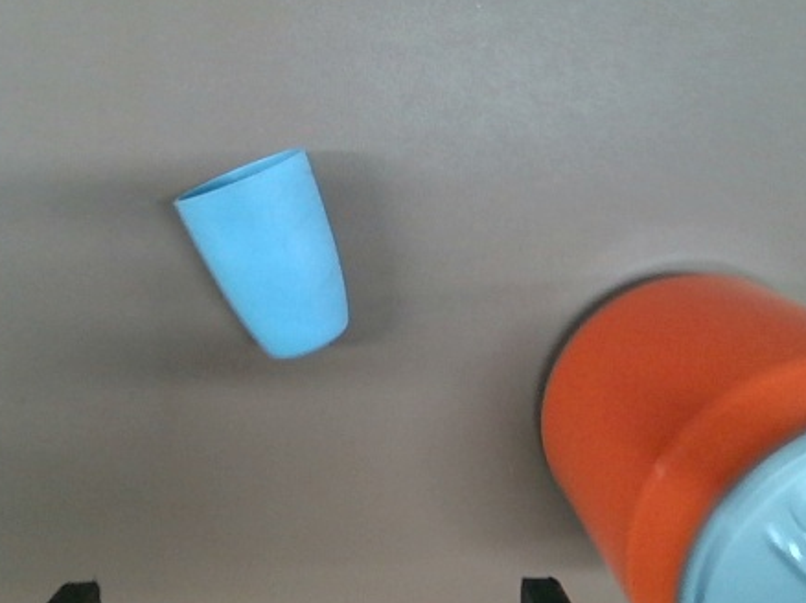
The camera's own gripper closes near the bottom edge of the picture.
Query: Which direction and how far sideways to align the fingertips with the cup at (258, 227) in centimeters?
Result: left 4 centimeters
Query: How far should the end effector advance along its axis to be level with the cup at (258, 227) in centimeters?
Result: ~22 centimeters
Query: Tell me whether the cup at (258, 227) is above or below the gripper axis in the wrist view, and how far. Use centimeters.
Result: up 9 centimeters
